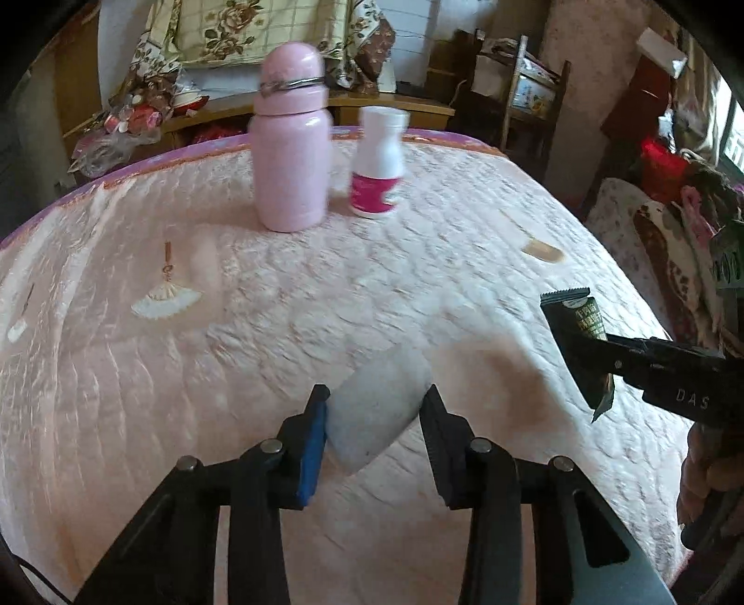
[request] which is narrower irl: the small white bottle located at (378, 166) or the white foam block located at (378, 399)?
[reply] the white foam block
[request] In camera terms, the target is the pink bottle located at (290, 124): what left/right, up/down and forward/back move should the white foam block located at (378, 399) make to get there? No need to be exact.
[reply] left: 0.06 metres, up: 0.17 metres and forward: 0.06 metres
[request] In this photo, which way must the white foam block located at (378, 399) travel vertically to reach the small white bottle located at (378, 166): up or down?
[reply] up
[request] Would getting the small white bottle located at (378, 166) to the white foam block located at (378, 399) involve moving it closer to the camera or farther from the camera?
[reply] closer
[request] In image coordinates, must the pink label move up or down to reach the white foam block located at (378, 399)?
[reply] down
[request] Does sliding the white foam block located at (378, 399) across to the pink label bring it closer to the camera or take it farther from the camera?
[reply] farther
